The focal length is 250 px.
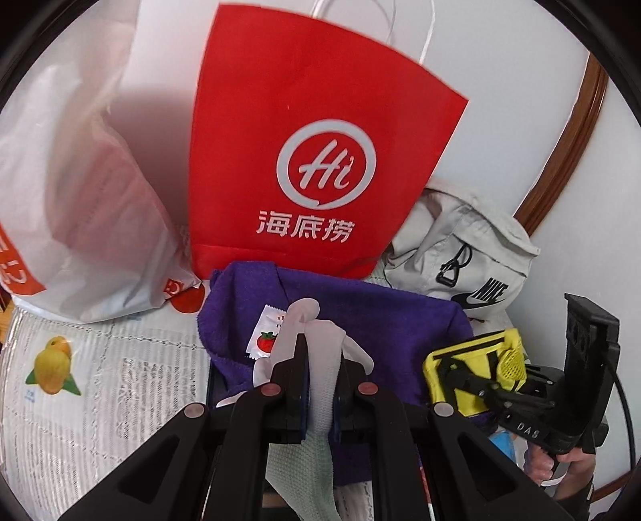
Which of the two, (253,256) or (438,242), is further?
(438,242)

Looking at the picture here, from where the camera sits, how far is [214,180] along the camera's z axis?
6.99 inches

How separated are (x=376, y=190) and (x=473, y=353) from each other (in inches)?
7.03

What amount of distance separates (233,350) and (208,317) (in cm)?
3.7

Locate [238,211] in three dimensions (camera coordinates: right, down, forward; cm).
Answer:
(-7.0, -6.0, 20.6)

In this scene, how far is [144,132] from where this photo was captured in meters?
0.192

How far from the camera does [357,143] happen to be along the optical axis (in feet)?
0.576

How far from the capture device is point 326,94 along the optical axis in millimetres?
140

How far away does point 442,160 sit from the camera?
1.112 feet

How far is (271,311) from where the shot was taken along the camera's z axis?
25.3 cm

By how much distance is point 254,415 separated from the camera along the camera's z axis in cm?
6.4

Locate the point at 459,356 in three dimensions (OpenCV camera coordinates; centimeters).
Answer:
(13.4, 7.3, 19.5)

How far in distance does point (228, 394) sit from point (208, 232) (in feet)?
0.485

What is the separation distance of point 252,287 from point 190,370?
0.104 m

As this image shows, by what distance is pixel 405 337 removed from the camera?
0.299m

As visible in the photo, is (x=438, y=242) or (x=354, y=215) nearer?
(x=354, y=215)

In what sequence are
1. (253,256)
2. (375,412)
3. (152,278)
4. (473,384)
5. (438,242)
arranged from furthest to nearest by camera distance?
(438,242)
(253,256)
(152,278)
(473,384)
(375,412)

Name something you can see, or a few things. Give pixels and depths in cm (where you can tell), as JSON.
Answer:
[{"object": "white glove", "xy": [321, 361], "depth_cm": 9.8}, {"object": "white plastic shopping bag", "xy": [72, 199]}, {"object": "red paper bag", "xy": [321, 141], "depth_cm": 16.9}, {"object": "grey Nike bag", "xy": [465, 252], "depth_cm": 28.5}, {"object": "purple towel", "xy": [381, 320], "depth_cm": 30.4}, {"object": "fruit-print bedcover", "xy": [100, 380]}]
